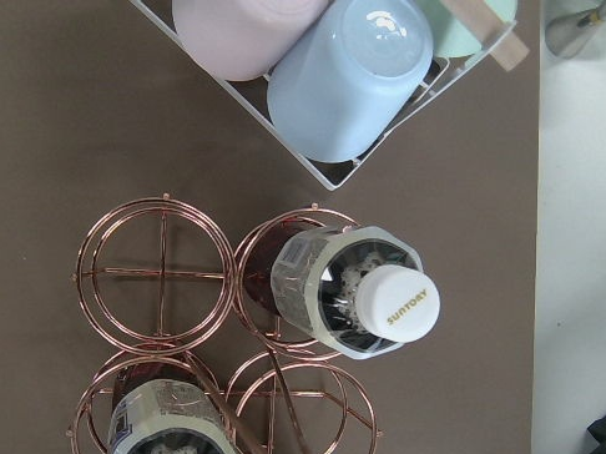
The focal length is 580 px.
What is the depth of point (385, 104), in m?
0.31
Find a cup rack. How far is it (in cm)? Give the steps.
Location: (272, 379)
Edges: (82, 395), (370, 402)
Span in pixels = √((370 - 82)² + (402 - 395)²) = 288 px
True span ≈ 22.0 cm
Distance = focal length × true span / span in pixels = 580 × 22.0 / 288 = 44.3 cm
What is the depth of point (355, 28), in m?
0.28
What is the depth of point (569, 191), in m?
0.56
